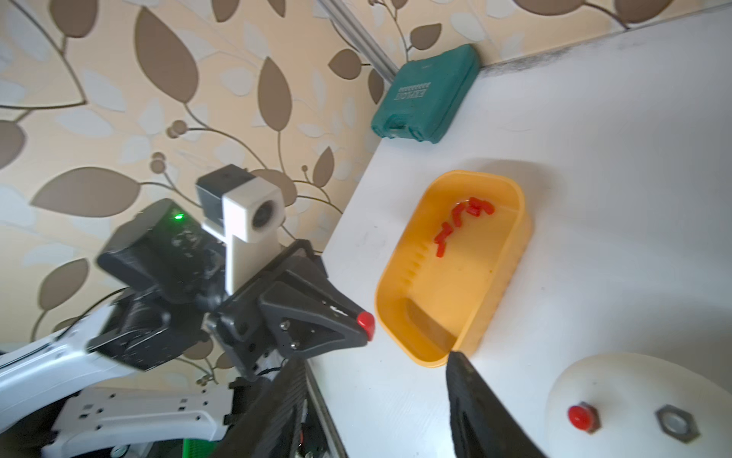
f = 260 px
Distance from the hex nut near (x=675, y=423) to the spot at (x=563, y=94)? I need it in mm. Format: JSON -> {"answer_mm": 386}
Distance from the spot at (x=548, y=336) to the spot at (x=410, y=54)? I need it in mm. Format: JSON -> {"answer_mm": 648}
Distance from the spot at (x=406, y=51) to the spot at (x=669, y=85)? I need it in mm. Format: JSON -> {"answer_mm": 517}
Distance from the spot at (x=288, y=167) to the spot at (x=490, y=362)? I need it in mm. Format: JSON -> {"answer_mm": 604}
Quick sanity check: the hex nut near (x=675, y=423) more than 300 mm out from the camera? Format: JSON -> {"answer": false}
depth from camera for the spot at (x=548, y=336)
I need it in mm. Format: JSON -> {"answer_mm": 280}
